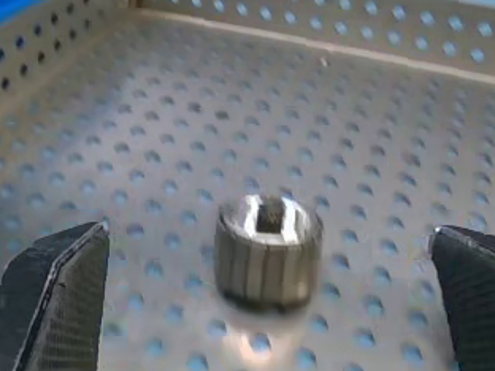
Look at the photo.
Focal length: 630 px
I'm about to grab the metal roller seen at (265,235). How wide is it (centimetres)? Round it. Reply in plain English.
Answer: I'd put it at 3cm.
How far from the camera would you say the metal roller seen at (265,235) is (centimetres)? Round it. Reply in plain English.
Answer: Estimated at 20cm.
